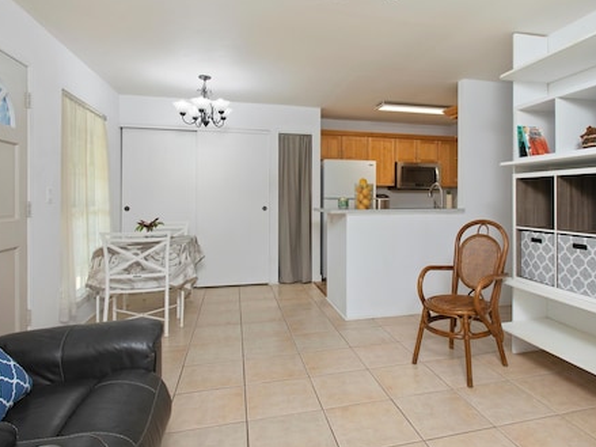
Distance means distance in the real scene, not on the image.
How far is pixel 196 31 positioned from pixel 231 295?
299 centimetres

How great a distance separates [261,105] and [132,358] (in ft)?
13.3

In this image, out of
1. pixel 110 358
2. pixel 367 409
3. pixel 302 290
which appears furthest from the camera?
pixel 302 290

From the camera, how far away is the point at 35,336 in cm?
188

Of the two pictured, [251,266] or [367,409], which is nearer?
[367,409]

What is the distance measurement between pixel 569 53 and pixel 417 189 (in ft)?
13.7

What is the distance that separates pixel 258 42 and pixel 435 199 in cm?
424

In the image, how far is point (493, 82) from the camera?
13.1 feet

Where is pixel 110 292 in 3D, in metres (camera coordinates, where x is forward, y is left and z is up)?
(3.67, 1.54, -0.57)

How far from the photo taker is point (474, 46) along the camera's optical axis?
10.1ft

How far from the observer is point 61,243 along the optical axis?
345cm

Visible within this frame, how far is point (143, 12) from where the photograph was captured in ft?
9.02

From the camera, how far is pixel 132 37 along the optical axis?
320cm

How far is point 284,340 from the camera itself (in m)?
3.38

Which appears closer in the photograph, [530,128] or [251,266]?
[530,128]

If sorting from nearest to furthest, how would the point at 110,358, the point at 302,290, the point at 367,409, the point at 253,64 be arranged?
the point at 110,358, the point at 367,409, the point at 253,64, the point at 302,290

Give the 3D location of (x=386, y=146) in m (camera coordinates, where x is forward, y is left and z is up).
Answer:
(6.12, -1.39, 1.21)

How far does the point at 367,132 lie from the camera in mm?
6133

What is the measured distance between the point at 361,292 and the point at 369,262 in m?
0.29

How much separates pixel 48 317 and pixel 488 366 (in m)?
3.17

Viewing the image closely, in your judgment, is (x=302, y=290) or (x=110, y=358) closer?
(x=110, y=358)

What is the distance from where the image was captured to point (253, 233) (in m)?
5.43

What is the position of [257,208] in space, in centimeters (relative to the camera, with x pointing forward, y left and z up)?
(542, 51, 21)
